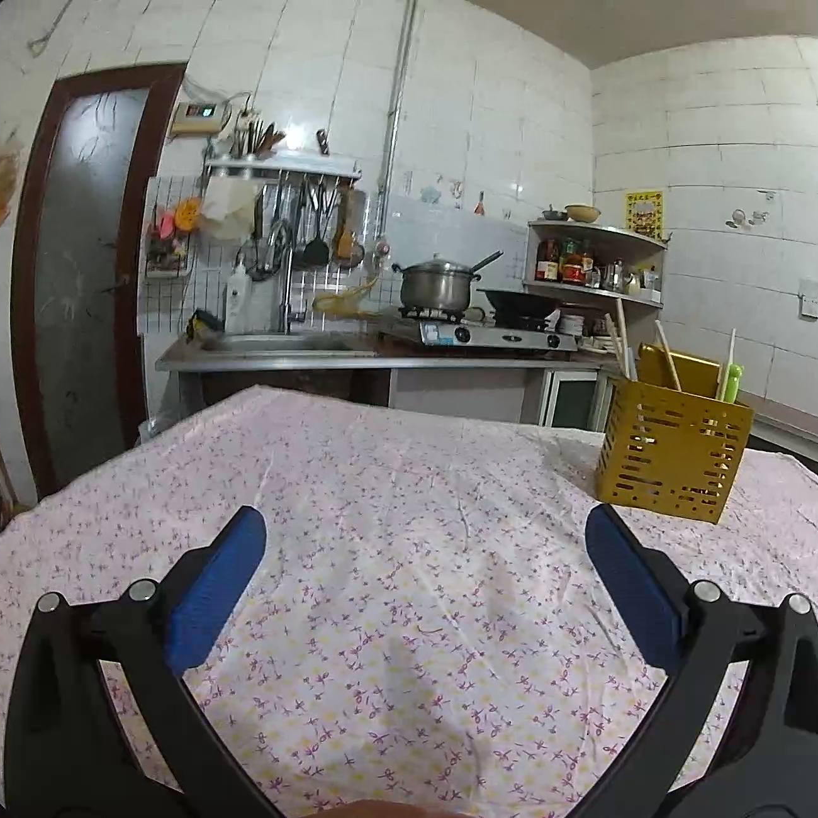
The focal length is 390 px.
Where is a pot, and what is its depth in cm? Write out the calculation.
Location: (431, 285)
Edges: (447, 260), (450, 312)
Apparent size = √((450 − 447)² + (312 − 260)²) = 52 px
Real size ≈ 17.5 cm
Distance = focal length × real size ÷ apparent size = 390 × 17.5 ÷ 52 = 131.2 cm
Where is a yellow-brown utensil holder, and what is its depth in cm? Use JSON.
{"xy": [673, 447], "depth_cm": 32.9}
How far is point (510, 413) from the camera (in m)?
1.382
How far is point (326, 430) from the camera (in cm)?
47.2
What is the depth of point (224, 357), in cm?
84.6
